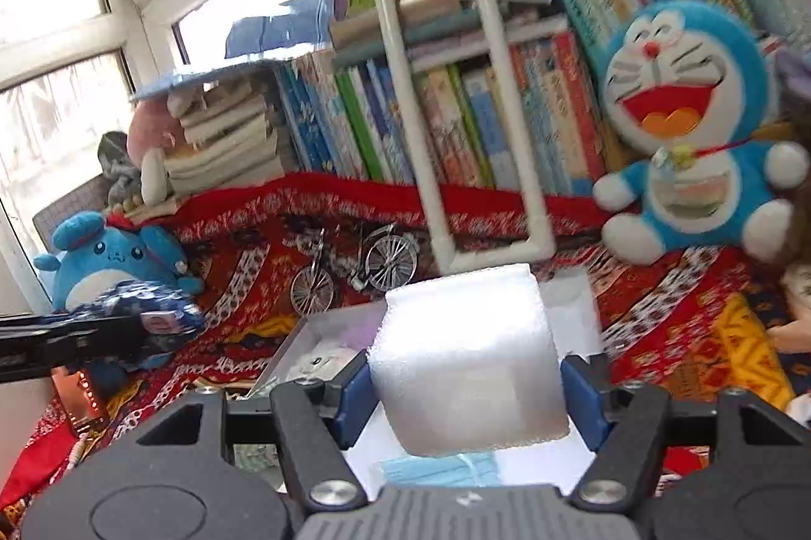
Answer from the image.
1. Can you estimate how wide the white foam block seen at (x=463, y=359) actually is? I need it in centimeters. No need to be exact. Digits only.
5
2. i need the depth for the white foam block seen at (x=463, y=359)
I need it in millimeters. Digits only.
124
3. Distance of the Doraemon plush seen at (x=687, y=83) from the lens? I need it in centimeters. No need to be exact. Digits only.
34
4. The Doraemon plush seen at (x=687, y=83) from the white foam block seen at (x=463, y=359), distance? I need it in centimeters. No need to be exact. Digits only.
33
